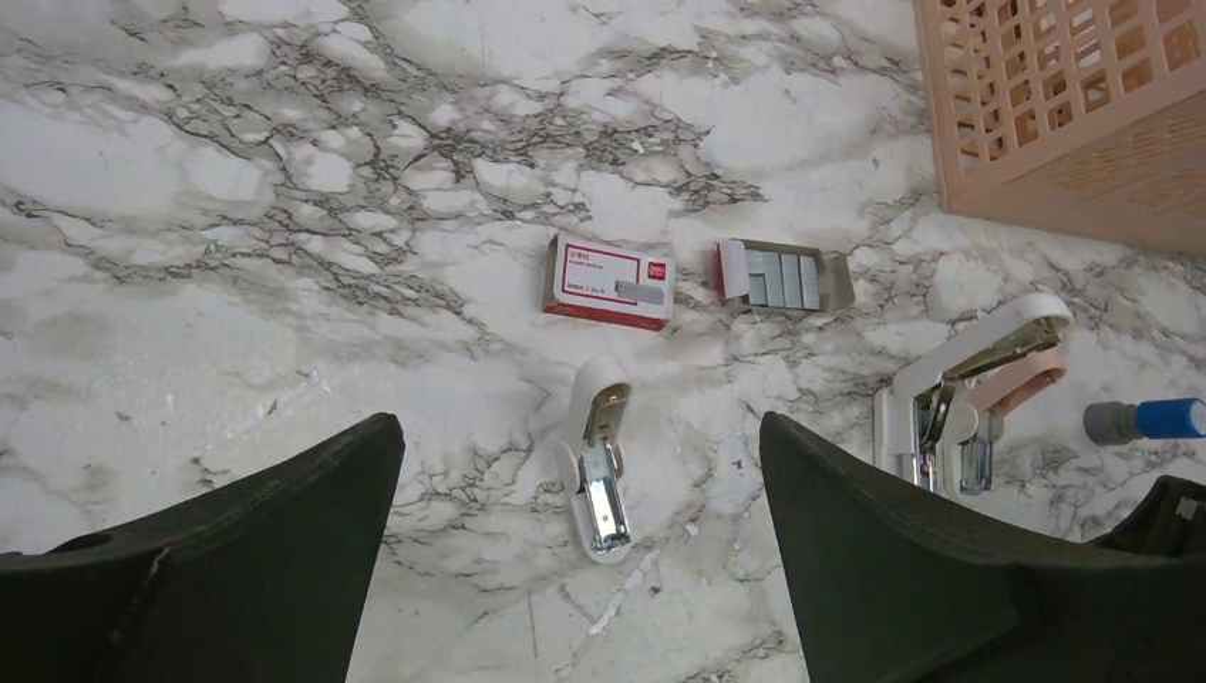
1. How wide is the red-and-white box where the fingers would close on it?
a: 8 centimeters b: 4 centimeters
b
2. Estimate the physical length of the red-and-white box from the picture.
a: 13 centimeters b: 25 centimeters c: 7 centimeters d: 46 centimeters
c
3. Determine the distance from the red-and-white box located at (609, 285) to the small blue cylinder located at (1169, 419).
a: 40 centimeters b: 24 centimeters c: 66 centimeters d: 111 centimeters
a
